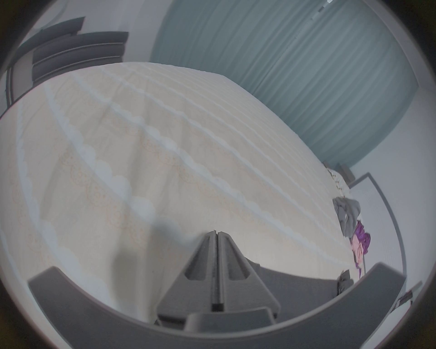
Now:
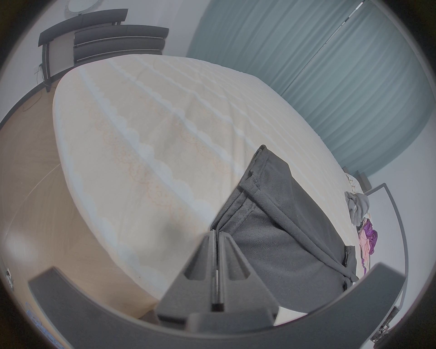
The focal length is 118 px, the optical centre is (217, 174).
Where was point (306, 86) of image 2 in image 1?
[279, 81]
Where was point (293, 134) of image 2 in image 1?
[269, 149]
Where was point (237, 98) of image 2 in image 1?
[171, 113]
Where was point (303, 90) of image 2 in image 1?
[276, 85]
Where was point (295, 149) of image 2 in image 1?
[274, 180]
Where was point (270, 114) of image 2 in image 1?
[234, 126]
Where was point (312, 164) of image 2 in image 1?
[298, 191]
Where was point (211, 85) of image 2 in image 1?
[130, 99]
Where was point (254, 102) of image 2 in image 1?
[207, 111]
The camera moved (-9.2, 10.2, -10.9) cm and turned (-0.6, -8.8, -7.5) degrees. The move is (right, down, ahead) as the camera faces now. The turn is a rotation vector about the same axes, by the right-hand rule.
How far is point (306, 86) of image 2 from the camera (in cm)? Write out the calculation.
In image 1: (279, 81)
Lens distortion: too large to triangulate
Estimated depth ≈ 94.6 cm
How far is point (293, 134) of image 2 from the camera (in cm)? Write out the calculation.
In image 1: (269, 149)
Lens distortion: too large to triangulate
Estimated depth ≈ 38.2 cm
